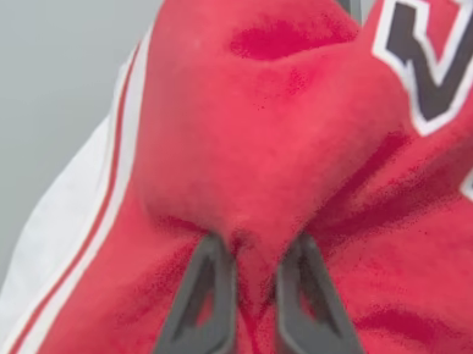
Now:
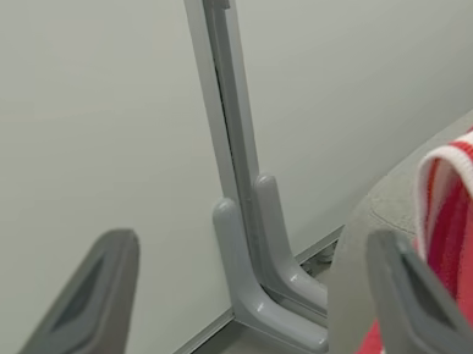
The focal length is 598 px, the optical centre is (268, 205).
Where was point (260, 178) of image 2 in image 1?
hidden
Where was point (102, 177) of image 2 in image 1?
hidden
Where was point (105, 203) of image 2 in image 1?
hidden
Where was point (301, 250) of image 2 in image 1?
hidden
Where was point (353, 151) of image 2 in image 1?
hidden
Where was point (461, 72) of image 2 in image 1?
out of view
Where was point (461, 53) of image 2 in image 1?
out of view
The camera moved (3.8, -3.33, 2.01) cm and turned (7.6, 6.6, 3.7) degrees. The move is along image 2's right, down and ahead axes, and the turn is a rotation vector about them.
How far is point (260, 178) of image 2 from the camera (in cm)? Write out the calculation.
Match in image 1: hidden, so can't triangulate
Depth by eye ≈ 80.8 cm
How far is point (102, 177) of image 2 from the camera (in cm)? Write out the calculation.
Match in image 1: hidden, so can't triangulate
Depth by eye ≈ 62.9 cm
